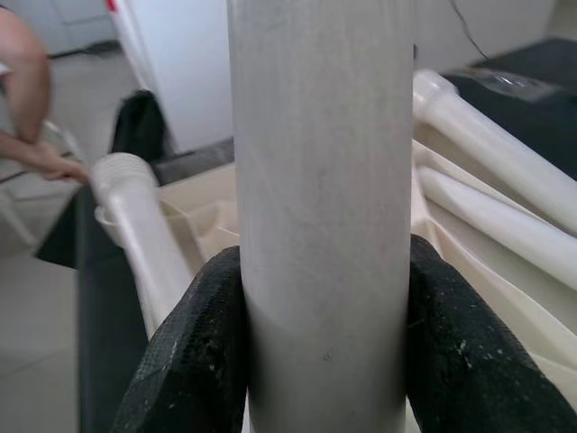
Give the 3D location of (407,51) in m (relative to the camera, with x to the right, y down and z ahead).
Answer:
(0.020, -0.027, 0.060)

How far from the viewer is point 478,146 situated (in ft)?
0.988

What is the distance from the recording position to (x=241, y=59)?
6.4 centimetres

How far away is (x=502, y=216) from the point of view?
244 mm

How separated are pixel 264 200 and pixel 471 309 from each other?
4.0cm

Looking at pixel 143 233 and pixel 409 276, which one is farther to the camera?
pixel 143 233

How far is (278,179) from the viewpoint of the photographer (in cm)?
6.2

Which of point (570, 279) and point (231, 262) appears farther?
point (570, 279)

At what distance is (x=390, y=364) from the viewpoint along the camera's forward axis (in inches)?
2.73

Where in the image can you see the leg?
(321, 198)

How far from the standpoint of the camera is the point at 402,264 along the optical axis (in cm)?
6.6

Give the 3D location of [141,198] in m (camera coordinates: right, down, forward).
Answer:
(-0.120, -0.012, 0.302)

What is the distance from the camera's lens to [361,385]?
6.7cm

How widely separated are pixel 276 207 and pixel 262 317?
2.2 cm

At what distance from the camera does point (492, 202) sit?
0.832 feet

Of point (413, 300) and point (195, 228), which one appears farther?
point (195, 228)
